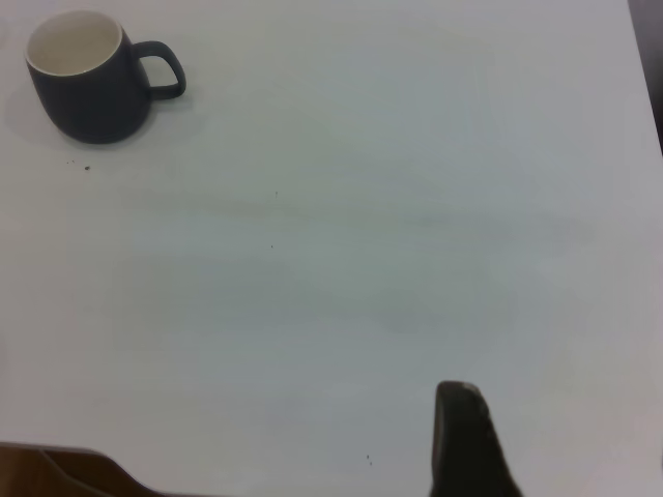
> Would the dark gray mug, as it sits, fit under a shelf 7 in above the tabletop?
Yes.
